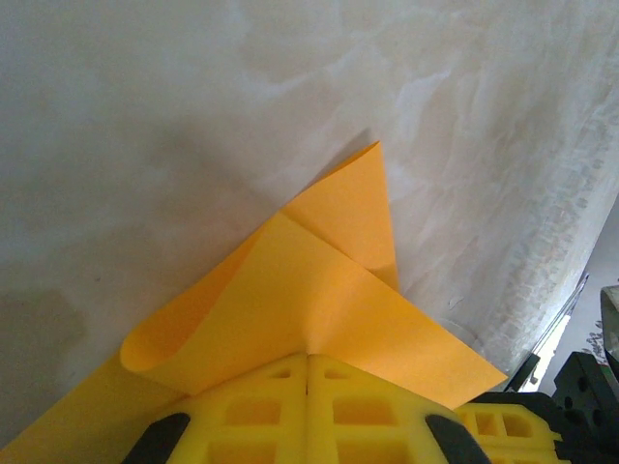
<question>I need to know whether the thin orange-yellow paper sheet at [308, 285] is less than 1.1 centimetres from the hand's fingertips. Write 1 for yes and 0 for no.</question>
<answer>0</answer>
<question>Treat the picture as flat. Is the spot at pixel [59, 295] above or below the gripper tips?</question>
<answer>above</answer>
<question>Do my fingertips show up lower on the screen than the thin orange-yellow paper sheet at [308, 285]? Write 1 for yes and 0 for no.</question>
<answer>1</answer>
